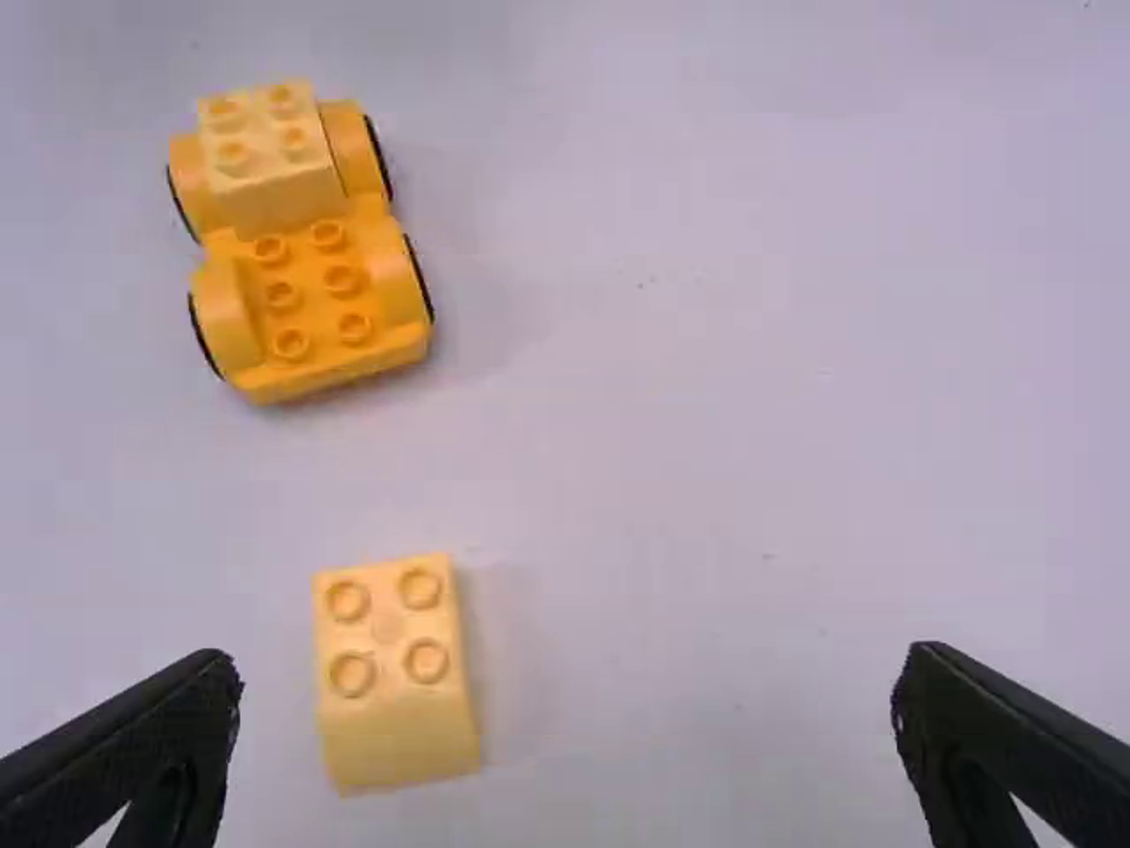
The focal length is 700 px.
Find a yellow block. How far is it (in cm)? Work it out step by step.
Location: (315, 308)
Edge pixels: (199, 327), (415, 273)
Apparent size = √((415 - 199)² + (327 - 273)²) = 223 px
True size ≈ 5.5 cm
Depth = focal length · true size / apparent size = 700 · 5.5 / 223 = 17.3 cm
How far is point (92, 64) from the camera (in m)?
0.25
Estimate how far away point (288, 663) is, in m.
0.17
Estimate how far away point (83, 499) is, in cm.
18.6
